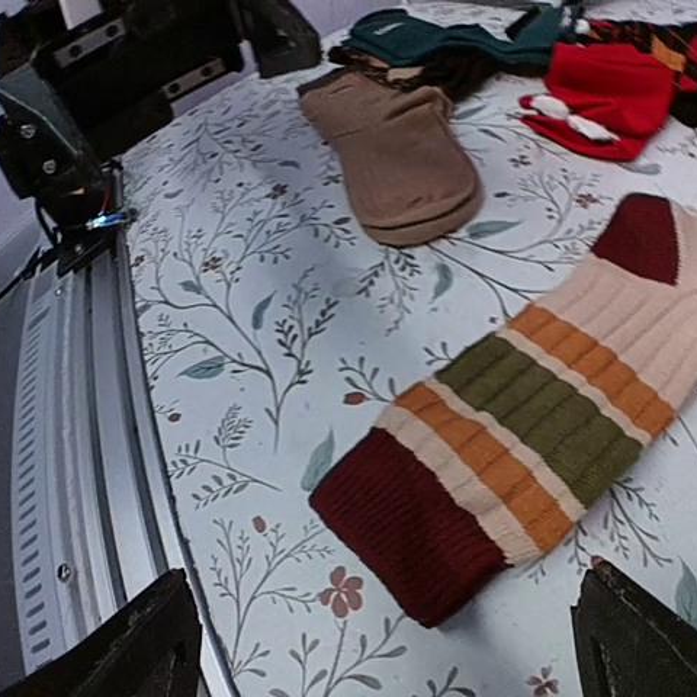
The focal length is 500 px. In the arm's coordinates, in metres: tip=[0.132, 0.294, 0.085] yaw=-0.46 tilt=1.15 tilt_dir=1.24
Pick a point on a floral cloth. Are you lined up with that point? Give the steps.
Floral cloth: at (286, 325)
Where the gripper would land, going straight down: (452, 632)
Gap right in the picture ≈ -0.075 m
Gap up in the picture ≈ 0.158 m
Picture right, in the arm's axes = (cos(yaw), sin(yaw)) = (cos(-0.46), sin(-0.46)) = (0.896, -0.444)
Picture up, in the arm's axes = (-sin(yaw), cos(yaw)) = (0.444, 0.896)
Move = gap right × picture right + gap up × picture up = -0.075 × (0.896, -0.444) + 0.158 × (0.444, 0.896) = (0.003, 0.175) m
Goal = tip + move = (0.132, 0.294) + (0.003, 0.175) = (0.135, 0.469) m
Length of the move = √(0.003² + 0.175²) = 0.175 m
Lined up (within 0.02 m)? 0.175 ≥ 0.02, so no
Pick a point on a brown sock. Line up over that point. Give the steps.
Brown sock: at (410, 174)
Where the gripper would land, going straight down: (452, 632)
Gap right in the picture ≈ 0.002 m
Gap up in the picture ≈ 0.254 m
Picture right, in the arm's axes = (cos(yaw), sin(yaw)) = (cos(-0.46), sin(-0.46)) = (0.896, -0.444)
Picture up, in the arm's axes = (-sin(yaw), cos(yaw)) = (0.444, 0.896)
Move = gap right × picture right + gap up × picture up = 0.002 × (0.896, -0.444) + 0.254 × (0.444, 0.896) = (0.115, 0.227) m
Goal = tip + move = (0.132, 0.294) + (0.115, 0.227) = (0.247, 0.521) m
Length of the move = √(0.115² + 0.227²) = 0.254 m
Lined up before the move (within 0.02 m)? 0.254 ≥ 0.02, so no
